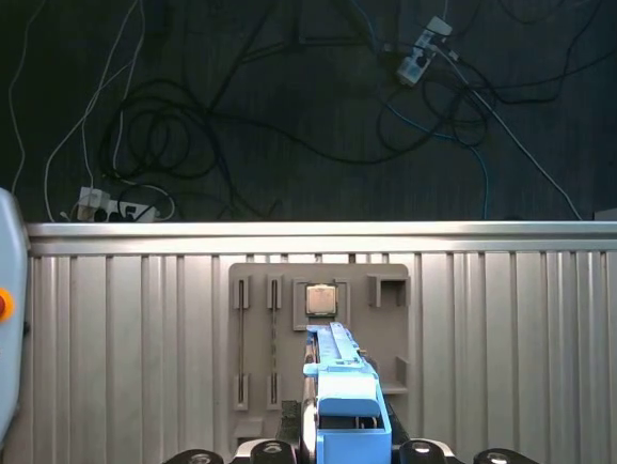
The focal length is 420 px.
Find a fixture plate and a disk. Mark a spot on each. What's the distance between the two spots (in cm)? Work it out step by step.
Fixture plate: at (385, 328), depth: about 48.9 cm
Disk: at (343, 367), depth: about 13.6 cm
Gap across the image: about 8.6 cm
Depth gap = 48.9 - 13.6 = 35.3 cm
Total distance = sqrt(gap across the image^2 + depth gap^2) = sqrt(8.6^2 + 35.3^2) = 36.3 cm
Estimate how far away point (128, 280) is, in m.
0.479
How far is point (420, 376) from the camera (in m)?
0.499
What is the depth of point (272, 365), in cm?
47.1
